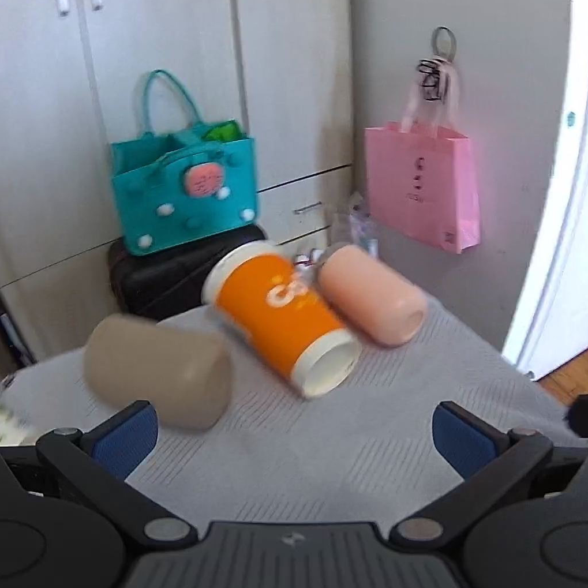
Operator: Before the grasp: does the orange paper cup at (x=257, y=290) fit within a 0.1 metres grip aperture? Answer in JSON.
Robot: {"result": true}
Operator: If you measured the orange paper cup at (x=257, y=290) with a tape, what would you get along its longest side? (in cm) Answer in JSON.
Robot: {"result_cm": 15.2}
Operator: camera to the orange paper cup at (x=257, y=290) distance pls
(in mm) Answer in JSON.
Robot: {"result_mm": 364}
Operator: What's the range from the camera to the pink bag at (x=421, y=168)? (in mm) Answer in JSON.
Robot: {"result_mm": 926}
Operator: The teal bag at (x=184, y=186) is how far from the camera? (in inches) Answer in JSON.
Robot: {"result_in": 31.3}
